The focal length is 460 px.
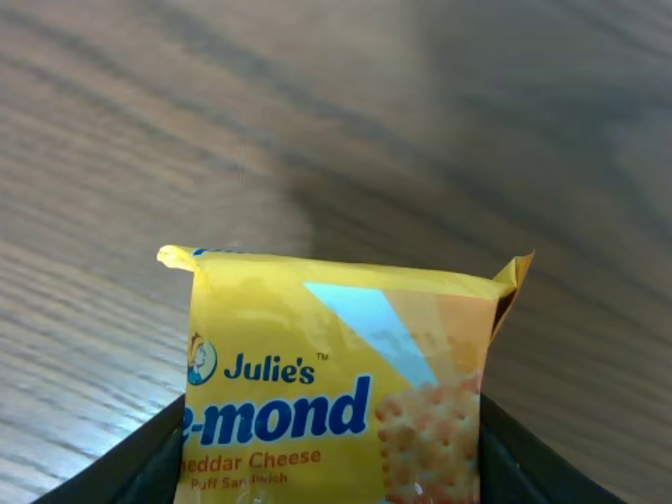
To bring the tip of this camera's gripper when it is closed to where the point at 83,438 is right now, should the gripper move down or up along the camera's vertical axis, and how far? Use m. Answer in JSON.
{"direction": "down", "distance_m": 0.026}

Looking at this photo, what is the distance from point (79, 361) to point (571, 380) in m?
0.163

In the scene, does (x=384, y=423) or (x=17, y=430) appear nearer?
(x=384, y=423)

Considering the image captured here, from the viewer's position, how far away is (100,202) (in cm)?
15.3

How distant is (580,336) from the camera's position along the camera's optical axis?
154mm

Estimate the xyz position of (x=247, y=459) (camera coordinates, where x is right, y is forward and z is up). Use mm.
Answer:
(-15, 75, -34)

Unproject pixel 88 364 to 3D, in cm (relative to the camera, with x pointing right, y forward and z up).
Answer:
(-8.1, 14.7, -3.7)

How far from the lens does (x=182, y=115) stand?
0.157m

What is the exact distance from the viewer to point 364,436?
3.04 inches

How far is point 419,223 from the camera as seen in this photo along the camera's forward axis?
0.513ft

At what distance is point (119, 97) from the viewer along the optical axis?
0.157m

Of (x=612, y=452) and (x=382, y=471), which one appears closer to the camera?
(x=382, y=471)

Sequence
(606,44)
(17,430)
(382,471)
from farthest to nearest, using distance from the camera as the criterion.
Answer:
(606,44), (17,430), (382,471)

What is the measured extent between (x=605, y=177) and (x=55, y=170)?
0.628ft

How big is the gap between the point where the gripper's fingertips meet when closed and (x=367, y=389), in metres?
0.021

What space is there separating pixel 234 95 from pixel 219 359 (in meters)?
0.111

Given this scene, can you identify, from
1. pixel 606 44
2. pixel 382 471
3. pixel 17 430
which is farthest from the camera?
pixel 606 44

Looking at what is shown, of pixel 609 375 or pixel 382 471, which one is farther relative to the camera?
pixel 609 375

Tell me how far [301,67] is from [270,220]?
0.184ft

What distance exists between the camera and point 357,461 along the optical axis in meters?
0.076

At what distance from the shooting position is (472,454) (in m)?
0.079

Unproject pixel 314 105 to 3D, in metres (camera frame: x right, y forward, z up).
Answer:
(-0.008, 0.160, 0.051)

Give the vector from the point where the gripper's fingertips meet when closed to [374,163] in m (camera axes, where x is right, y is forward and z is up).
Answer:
(0.015, 0.063, 0.065)

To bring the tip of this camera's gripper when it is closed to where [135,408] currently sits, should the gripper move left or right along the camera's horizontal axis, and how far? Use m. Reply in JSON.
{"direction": "left", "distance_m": 0.063}

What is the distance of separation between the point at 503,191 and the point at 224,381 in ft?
0.396

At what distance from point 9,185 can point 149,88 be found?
5.8cm

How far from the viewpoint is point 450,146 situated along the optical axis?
0.525ft
